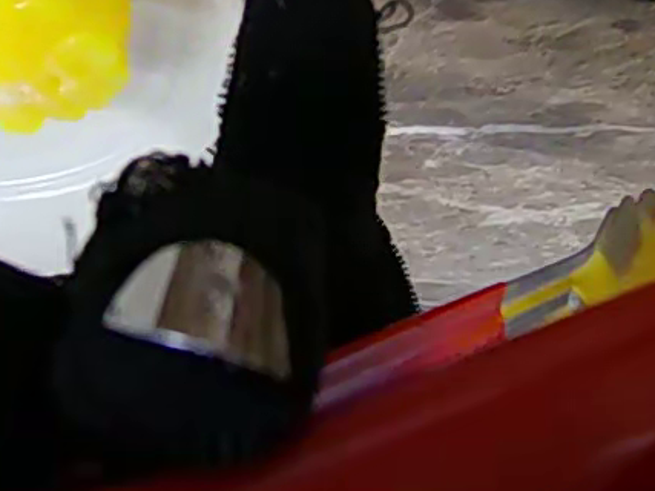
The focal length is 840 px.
Q1. Give me the direct distance from pixel (454,128) to pixel (404,244). Measure in centimeters. Just the number.
A1. 9.2

Q2. Judging from the image, how far is pixel (467,121) from pixel (140,68) (centimeters)? Just the number.
A2. 9.6

Q3. Identify whichever of pixel (454,128) and pixel (404,244) lies farther from the camera.
A3. pixel (404,244)

Q4. Estimate how far from the lens pixel (207,372) is. Measure in centimeters. Just the number.
A4. 6.2

